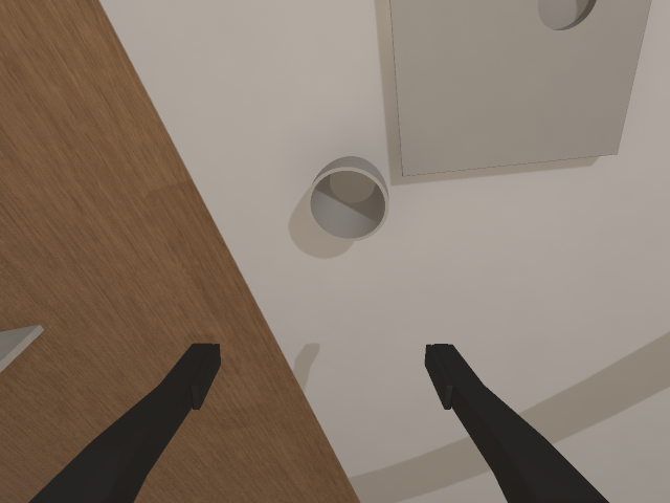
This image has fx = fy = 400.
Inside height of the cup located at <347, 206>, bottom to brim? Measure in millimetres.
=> 38
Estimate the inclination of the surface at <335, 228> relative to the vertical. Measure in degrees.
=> 3
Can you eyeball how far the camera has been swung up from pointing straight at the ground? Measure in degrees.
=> 34
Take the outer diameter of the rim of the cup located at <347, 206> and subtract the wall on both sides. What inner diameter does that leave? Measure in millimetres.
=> 46
